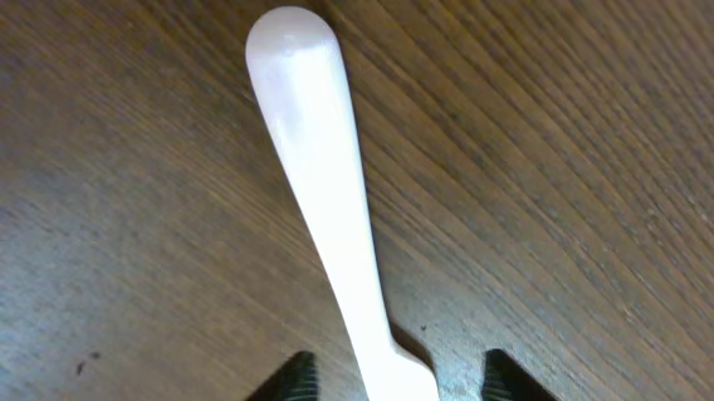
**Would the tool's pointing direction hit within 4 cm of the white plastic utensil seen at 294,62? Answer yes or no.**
No.

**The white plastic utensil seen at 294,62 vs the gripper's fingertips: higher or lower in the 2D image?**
Higher.

